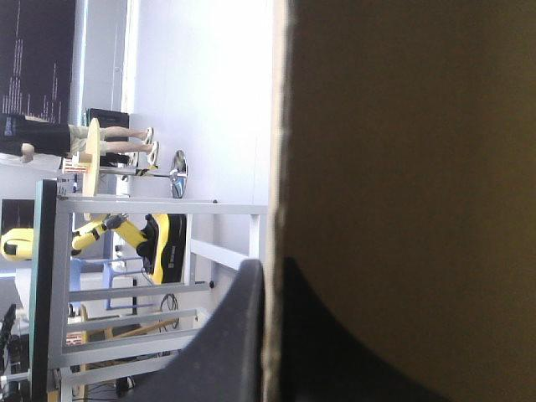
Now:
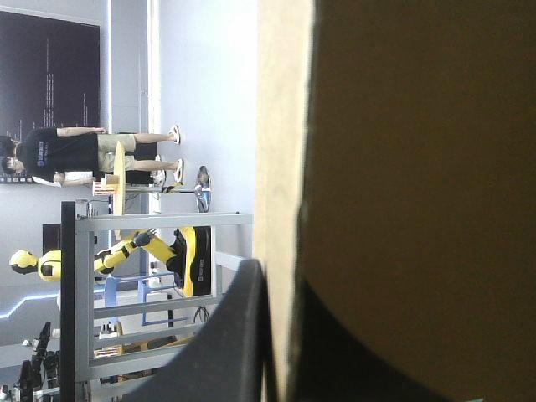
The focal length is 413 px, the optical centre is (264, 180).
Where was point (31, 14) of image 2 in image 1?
out of view
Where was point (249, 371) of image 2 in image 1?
on the gripper
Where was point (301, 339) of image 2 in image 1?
on the gripper
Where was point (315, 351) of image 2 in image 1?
on the gripper
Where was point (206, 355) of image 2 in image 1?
on the gripper
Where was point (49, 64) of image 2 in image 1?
[19, 29]
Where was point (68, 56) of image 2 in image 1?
[40, 23]
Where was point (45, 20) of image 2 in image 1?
out of view
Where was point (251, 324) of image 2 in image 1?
on the gripper
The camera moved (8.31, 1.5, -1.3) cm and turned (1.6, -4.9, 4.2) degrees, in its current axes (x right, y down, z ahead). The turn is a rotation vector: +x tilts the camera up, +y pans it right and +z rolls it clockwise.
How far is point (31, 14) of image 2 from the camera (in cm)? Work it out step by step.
Match in image 1: out of view, so can't triangulate
Estimated depth ≈ 373.5 cm
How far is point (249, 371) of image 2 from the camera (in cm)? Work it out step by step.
Match in image 1: it moves with the camera, so can't triangulate
Estimated depth ≈ 6.6 cm
